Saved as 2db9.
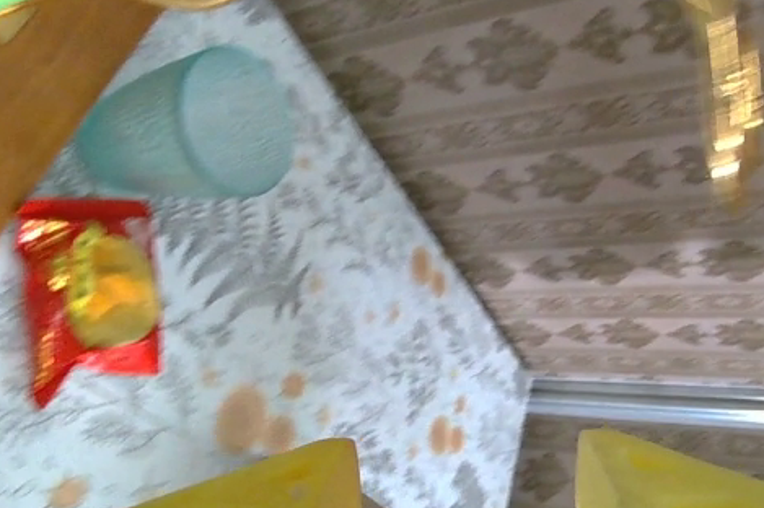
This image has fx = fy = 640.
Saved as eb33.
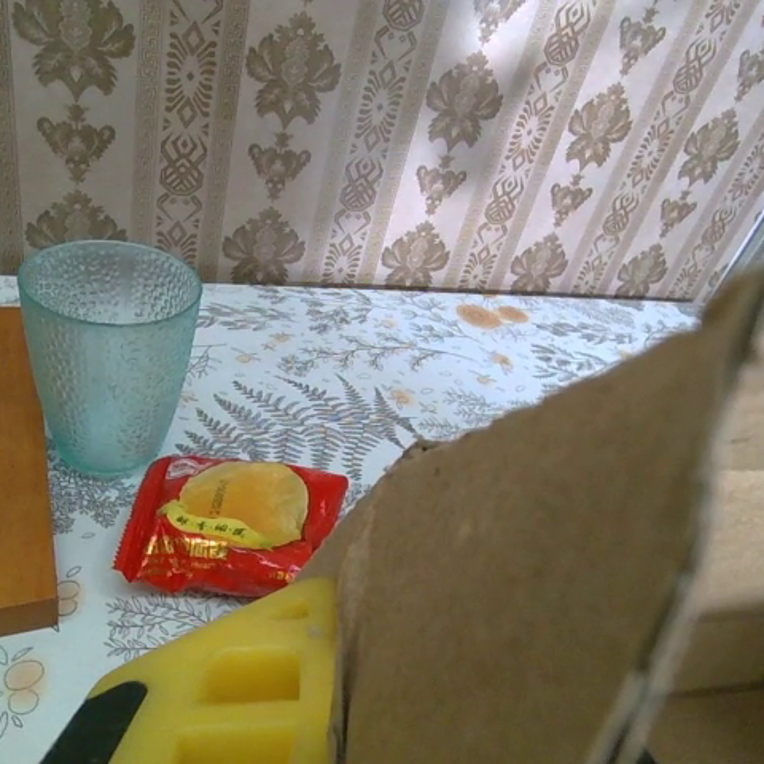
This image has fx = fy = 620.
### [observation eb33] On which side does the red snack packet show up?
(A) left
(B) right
A

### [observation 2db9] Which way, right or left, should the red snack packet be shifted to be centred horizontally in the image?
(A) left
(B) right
B

